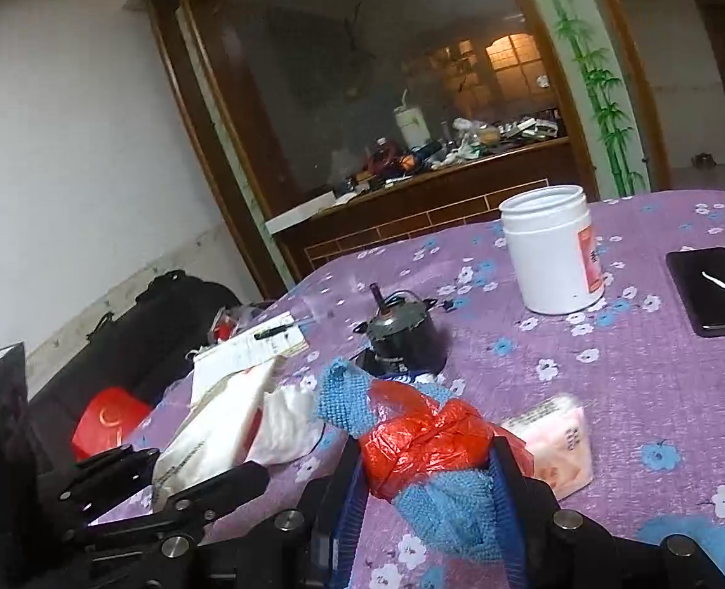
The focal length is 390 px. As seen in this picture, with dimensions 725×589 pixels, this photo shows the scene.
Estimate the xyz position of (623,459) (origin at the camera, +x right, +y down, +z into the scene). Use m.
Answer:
(0.140, 0.087, 0.163)

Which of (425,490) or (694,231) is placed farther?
(694,231)

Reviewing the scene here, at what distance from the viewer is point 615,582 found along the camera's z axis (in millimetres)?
42

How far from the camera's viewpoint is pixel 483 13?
3.376 ft

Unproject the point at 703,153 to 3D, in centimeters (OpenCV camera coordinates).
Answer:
(352.8, -171.3, 281.5)

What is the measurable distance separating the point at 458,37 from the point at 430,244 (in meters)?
0.943

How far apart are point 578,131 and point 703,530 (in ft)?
3.849

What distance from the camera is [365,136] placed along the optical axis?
1467 mm

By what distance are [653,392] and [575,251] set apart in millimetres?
146

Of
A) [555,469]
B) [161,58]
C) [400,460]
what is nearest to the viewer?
[400,460]

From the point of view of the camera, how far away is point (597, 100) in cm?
99.5

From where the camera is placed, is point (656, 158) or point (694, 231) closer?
point (694, 231)

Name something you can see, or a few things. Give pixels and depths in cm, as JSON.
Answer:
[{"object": "red plastic bag", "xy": [421, 442], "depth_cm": 10.4}, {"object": "blue knitted cloth", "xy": [446, 518], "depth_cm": 8.7}]

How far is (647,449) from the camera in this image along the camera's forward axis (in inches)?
6.23

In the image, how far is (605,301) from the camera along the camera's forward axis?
310 mm

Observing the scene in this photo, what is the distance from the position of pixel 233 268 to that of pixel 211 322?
493 millimetres

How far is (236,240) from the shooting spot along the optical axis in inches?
69.41

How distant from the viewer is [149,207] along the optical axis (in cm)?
161.8
